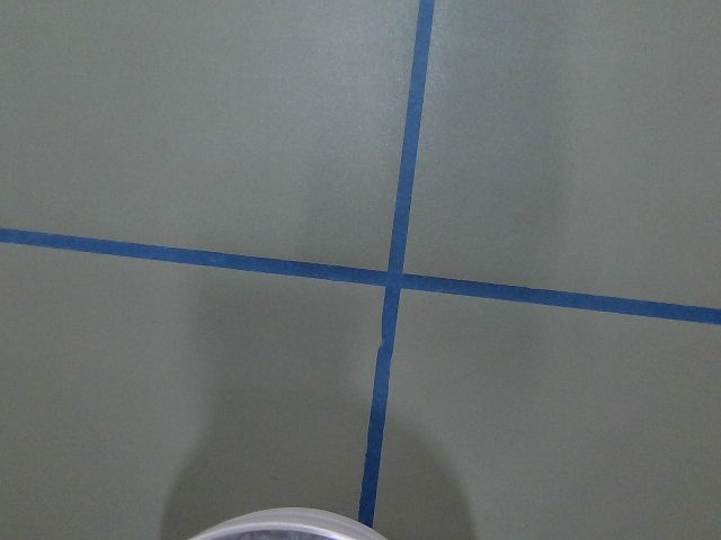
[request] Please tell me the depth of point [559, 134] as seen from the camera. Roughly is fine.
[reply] 14 in.
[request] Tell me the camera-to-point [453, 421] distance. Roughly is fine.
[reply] 13 in.
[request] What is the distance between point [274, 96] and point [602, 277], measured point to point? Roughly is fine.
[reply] 10 in.
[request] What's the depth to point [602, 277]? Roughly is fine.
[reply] 13 in.
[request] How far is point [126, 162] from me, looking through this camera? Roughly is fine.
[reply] 14 in.
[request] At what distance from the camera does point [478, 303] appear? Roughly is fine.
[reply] 13 in.
